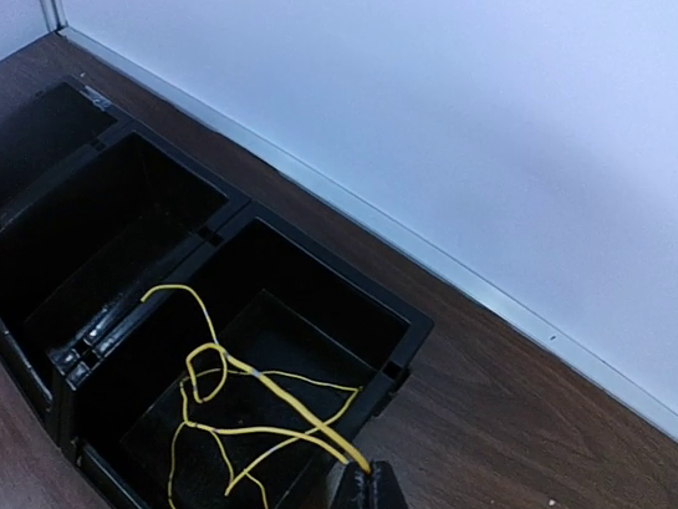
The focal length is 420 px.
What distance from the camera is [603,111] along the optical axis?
18.4cm

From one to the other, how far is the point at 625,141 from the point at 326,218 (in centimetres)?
22.5

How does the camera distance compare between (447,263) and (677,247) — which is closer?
(677,247)

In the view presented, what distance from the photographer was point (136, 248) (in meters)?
0.30

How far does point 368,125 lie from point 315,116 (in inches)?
2.15

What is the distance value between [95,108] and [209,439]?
0.26m

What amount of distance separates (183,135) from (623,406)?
453 millimetres

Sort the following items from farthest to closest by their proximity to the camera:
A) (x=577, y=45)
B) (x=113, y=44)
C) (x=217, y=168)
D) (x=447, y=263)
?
1. (x=113, y=44)
2. (x=217, y=168)
3. (x=447, y=263)
4. (x=577, y=45)

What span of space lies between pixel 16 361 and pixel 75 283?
86 millimetres

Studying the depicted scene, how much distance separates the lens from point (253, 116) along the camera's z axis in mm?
390

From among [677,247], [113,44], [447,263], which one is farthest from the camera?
[113,44]

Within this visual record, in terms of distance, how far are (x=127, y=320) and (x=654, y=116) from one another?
0.926ft

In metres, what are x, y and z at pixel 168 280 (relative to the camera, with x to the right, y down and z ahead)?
(-0.086, 0.013, 0.200)

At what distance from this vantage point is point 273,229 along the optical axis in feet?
0.73

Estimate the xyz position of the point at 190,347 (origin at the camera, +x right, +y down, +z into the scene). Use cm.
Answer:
(-9.1, 5.7, 24.4)

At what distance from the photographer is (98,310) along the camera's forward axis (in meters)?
0.27

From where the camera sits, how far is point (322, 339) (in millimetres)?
274

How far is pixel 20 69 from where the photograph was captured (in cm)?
43.9

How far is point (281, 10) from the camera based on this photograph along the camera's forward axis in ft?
0.92

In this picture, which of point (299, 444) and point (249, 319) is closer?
point (299, 444)

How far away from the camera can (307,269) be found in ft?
0.75

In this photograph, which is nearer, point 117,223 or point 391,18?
point 391,18

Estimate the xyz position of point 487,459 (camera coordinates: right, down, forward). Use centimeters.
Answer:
(9.4, 13.3, 23.8)
